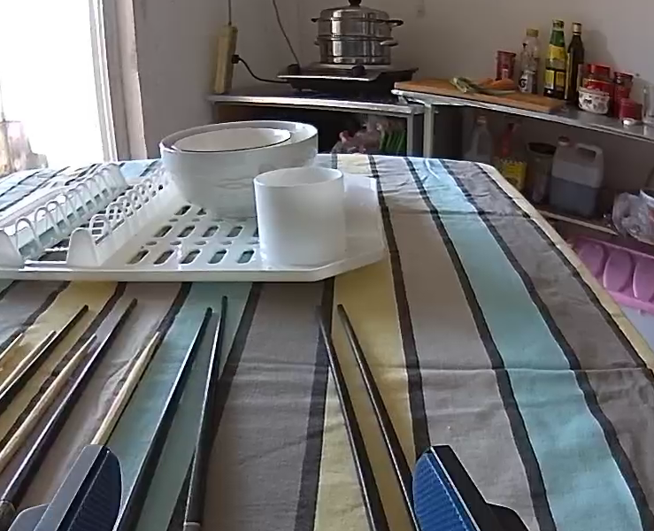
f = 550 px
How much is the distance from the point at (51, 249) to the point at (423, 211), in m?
0.370
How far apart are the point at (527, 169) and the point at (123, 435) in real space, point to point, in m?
1.634
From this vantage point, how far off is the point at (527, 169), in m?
1.647
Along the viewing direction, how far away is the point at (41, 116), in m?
2.275
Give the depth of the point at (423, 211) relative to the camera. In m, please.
0.563
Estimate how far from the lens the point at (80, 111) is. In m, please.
1.621
